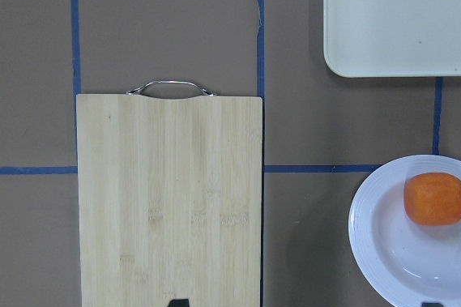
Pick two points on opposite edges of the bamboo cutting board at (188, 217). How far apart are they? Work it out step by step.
True size ≈ 24.7 cm
Endpoints: (79, 217), (260, 217)
Apparent size = 260 − 79 = 181 px
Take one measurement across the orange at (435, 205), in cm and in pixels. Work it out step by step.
True size ≈ 6.9 cm
Endpoints: (435, 172), (435, 225)
Apparent size = 225 − 172 = 53 px
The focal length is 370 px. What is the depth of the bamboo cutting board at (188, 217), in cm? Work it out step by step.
Distance = focal length × true size / apparent size = 370 × 24.7 / 181 = 50.5 cm
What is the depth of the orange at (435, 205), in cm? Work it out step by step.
Distance = focal length × true size / apparent size = 370 × 6.9 / 53 = 48.2 cm
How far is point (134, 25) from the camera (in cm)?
49.4
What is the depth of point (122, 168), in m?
0.51
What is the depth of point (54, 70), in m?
0.50
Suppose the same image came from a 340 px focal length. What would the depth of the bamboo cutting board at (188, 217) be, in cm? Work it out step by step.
Distance = focal length × true size / apparent size = 340 × 24.7 / 181 = 46.4 cm
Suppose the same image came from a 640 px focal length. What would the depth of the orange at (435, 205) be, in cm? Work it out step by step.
Distance = focal length × true size / apparent size = 640 × 6.9 / 53 = 83.3 cm
